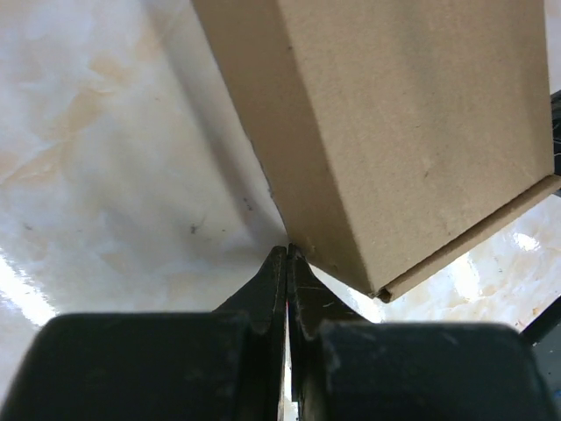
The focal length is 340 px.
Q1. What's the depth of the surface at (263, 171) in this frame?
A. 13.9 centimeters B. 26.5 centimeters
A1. A

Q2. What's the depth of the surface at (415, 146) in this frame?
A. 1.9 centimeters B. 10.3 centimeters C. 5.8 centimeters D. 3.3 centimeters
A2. B

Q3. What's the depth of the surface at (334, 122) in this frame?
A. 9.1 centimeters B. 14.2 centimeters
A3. A

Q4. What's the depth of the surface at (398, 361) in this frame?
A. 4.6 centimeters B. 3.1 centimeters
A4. B

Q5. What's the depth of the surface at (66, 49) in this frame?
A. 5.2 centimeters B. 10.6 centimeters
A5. B

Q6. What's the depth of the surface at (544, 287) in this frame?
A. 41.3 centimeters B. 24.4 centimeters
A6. B

